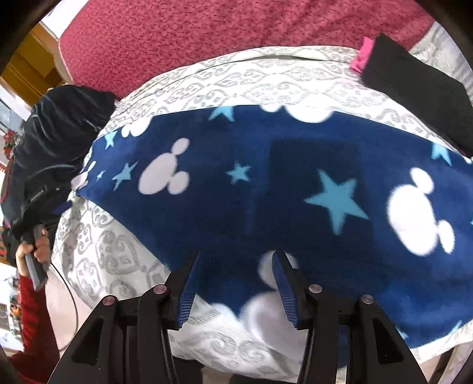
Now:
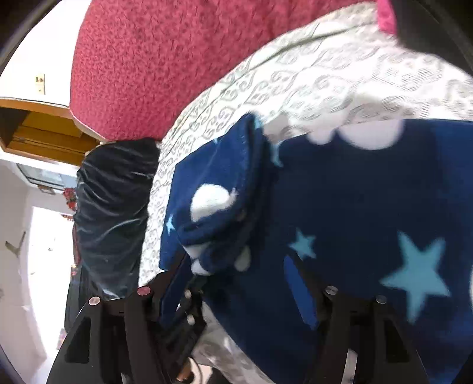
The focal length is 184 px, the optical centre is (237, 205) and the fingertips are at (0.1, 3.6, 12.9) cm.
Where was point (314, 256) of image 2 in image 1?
[248, 179]
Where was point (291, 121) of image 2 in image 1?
[248, 102]
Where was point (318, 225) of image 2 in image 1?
[255, 160]
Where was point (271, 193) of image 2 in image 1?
[219, 136]
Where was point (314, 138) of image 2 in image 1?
[265, 107]
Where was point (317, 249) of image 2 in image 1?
[251, 175]
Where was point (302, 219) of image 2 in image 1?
[241, 155]
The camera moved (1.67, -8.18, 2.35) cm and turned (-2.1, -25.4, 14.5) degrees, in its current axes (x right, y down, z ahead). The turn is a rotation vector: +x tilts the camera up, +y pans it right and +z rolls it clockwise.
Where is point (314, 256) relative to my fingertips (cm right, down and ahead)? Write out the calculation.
Match in image 1: (248, 179)
Lens distortion: small
Corrected for the turn = (248, 179) rotated by (2.1, 25.4, -14.5) degrees = (328, 155)
Disparity in y = 155 - 256 = -101 px
Pixels from centre = 155 - 205 = -50 px
Depth = (focal length * move down - pixels from centre * move ahead) / disparity = (184 * (-8.18) - (-50) * 2.35) / (-101) = (-1505.12 - (-117.5)) / (-101) = -1387.62 / (-101) = 13.7 cm
Right of the camera ≈ 6.4 cm
Down from the camera ≈ 4.2 cm
Offset = (right, down, depth) - fingertips = (6.4, 4.2, 13.7) - (0.1, 3.6, 12.9) = (6.3, 0.6, 0.8) cm
Would closing now pinch that exact spot? no
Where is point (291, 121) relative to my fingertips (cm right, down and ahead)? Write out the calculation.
Match in image 1: (248, 102)
Lens distortion: too large to triangulate
Depth ≈ 21.4 cm
Right of the camera ≈ 6.9 cm
Down from the camera ≈ -10.9 cm
Offset = (right, down, depth) - fingertips = (6.9, -10.9, 21.4) - (0.1, 3.6, 12.9) = (6.8, -14.5, 8.5) cm
Would closing now pinch that exact spot? no
